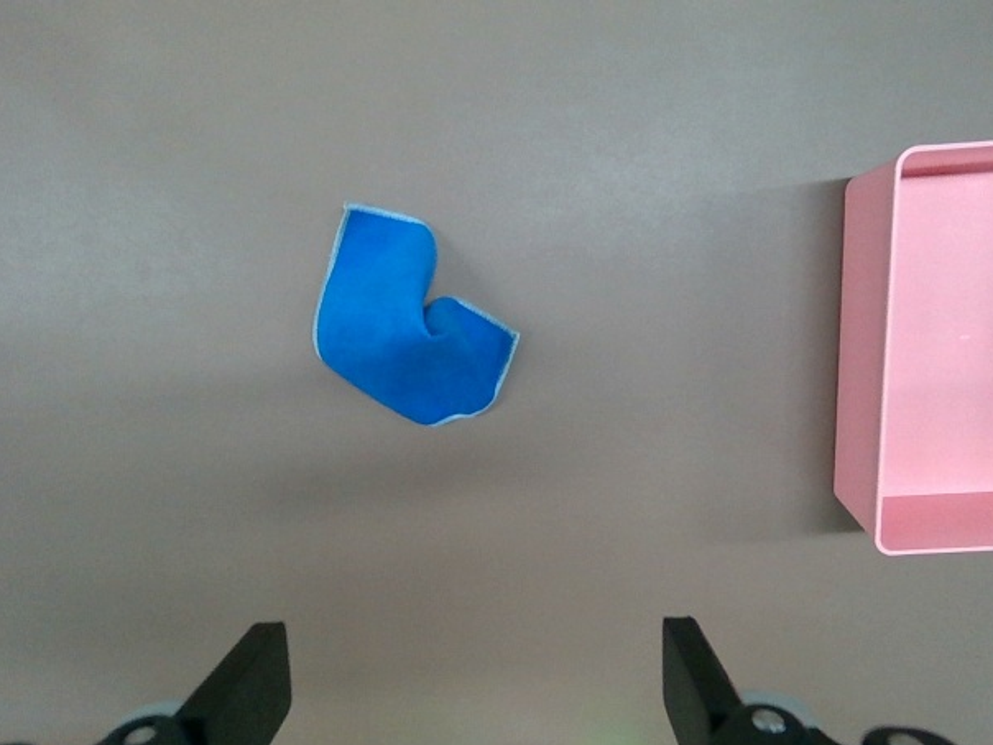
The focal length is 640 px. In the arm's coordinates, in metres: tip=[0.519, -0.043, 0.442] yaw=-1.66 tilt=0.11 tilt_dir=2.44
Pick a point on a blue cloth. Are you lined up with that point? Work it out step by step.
Blue cloth: at (429, 362)
Spot straight below the gripper: (534, 362)
Error right in the picture: about -0.087 m
Error up in the picture: about 0.010 m
Picture right, in the arm's axes = (cos(yaw), sin(yaw)) = (cos(-1.66), sin(-1.66)) = (-0.089, -0.996)
Picture up, in the arm's axes = (-sin(yaw), cos(yaw)) = (0.996, -0.089)
Move = error right * picture right + error up * picture up = -0.087 * (-0.089, -0.996) + 0.010 * (0.996, -0.089) = (0.018, 0.086) m
Target = tip + move = (0.519, -0.043) + (0.018, 0.086) = (0.537, 0.043) m
Length of the move = sqrt(0.018^2 + 0.086^2) = 0.088 m
Lined up (within 0.02 m)? 0.088 >= 0.02, so no
